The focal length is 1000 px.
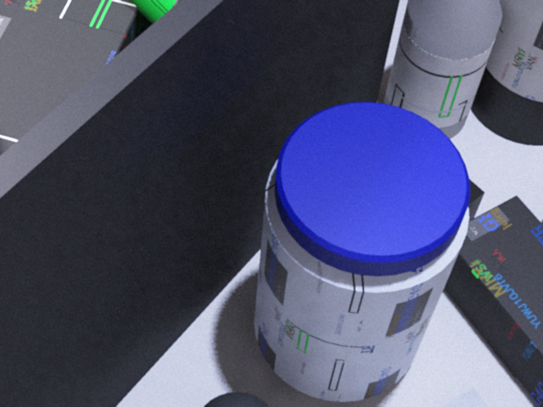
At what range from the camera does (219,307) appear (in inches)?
20.77

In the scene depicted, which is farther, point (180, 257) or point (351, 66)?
point (351, 66)

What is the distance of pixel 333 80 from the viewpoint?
1.616ft

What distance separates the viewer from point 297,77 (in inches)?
17.67

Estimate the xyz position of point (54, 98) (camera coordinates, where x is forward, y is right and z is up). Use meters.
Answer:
(0.452, -0.098, 0.048)

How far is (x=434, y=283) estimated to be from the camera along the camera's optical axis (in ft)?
1.362

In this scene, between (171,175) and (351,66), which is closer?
(171,175)

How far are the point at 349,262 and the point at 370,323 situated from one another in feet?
0.148

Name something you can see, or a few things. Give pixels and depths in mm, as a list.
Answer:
- jar (356, 248): 388 mm

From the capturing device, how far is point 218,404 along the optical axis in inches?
18.04

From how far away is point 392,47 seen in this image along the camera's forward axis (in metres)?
0.634

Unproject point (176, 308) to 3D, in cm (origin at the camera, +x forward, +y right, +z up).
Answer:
(48.8, -4.6, -5.1)

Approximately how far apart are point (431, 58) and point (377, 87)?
39 mm

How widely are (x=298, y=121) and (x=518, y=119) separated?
0.163 metres

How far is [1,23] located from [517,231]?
0.912 ft

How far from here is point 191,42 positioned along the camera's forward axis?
0.345 meters

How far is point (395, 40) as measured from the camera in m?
0.638
